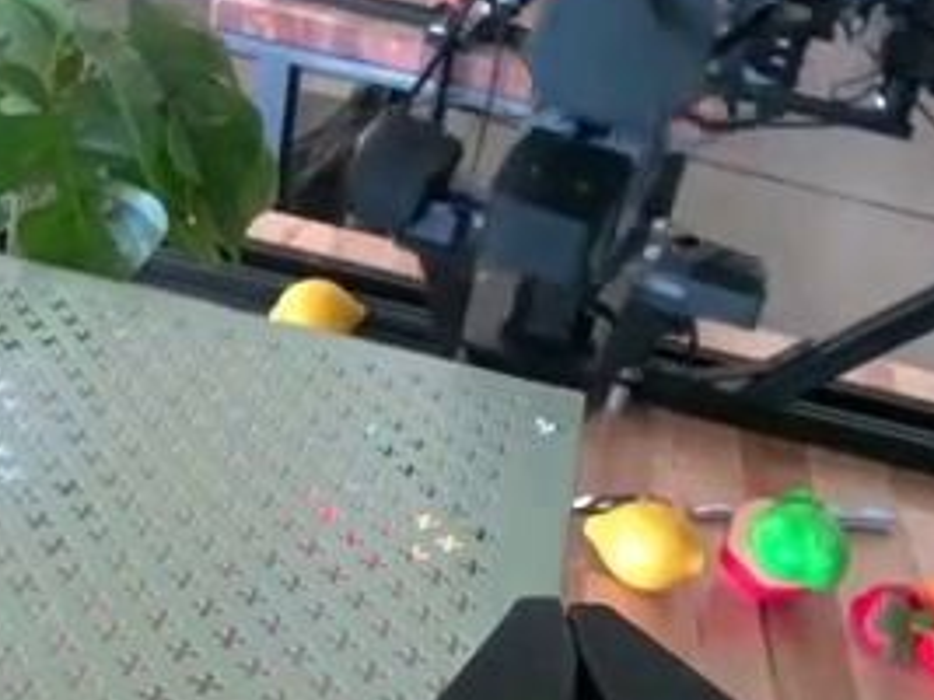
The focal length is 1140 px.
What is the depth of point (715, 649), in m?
0.535
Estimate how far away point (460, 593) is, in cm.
27.8
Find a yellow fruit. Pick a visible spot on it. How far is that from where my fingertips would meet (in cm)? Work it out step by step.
Where the fingertips would meet: pixel (560, 673), depth ≈ 11.0 cm
Yellow fruit: pixel (645, 540), depth ≈ 54.5 cm
Ahead = object depth − fingertip depth = 54.5 − 11.0 = 43.5 cm
Right of the fingertips ≈ 8.1 cm
Down from the fingertips ≈ 1.2 cm
Straight-line distance = √(ahead² + right² + down²) = √(43.5² + 8.1² + 1.2²) = 44.3 cm
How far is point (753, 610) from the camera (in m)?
0.567
